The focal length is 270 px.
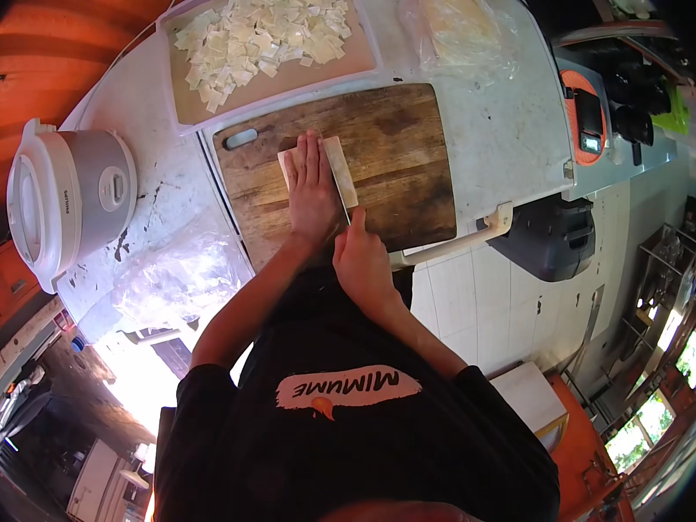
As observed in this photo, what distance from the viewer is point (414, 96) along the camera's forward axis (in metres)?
0.383

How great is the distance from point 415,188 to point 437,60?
0.772 feet

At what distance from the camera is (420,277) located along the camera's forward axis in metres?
1.542

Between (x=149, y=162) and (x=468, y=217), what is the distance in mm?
664

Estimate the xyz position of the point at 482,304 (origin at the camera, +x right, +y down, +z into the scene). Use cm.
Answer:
(92.7, 29.6, 165.9)

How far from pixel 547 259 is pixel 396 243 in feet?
2.498

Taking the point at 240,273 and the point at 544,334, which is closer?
the point at 240,273

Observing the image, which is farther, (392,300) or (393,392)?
(392,300)

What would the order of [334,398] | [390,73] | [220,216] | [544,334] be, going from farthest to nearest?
[544,334], [220,216], [390,73], [334,398]

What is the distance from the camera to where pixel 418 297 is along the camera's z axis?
161.7 centimetres

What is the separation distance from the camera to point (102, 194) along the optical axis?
11.61 inches

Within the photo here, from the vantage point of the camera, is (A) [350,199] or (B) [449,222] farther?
(B) [449,222]

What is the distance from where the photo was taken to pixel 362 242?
34.6 centimetres

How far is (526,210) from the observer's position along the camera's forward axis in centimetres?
88.5

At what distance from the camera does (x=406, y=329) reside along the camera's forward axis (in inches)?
13.36

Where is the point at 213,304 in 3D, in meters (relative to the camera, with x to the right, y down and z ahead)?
(-0.282, 0.091, 0.507)

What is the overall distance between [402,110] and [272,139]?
0.737 feet

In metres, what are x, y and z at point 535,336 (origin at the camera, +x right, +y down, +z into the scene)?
(1.637, 0.649, 1.844)

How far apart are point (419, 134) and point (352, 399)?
16.17 inches

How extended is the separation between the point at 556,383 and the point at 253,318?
3.221 meters

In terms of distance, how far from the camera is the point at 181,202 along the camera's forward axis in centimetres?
44.1

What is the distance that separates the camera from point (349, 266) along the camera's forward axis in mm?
345

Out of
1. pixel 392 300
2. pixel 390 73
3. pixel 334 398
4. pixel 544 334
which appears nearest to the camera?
pixel 334 398
